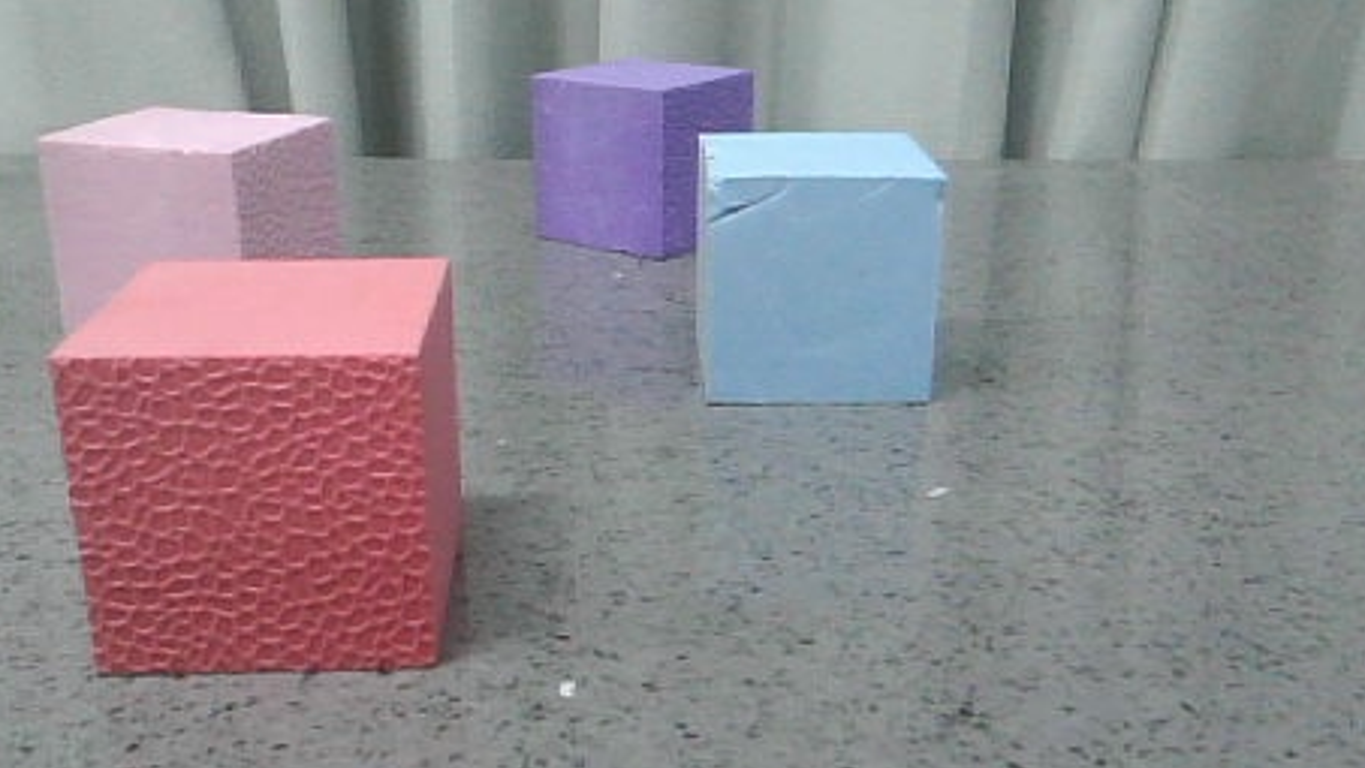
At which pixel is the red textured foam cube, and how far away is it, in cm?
(257, 456), 24.9 cm
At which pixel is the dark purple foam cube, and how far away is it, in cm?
(613, 146), 52.3 cm
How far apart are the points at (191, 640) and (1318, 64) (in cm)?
66.3
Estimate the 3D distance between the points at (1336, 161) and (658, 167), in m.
0.422
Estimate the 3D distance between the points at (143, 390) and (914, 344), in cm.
20.8
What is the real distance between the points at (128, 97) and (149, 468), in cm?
50.6
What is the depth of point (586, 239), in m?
0.544
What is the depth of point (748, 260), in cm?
37.7
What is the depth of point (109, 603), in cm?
25.9
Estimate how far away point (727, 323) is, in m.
0.383
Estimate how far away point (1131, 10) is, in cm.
67.1
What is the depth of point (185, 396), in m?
0.245
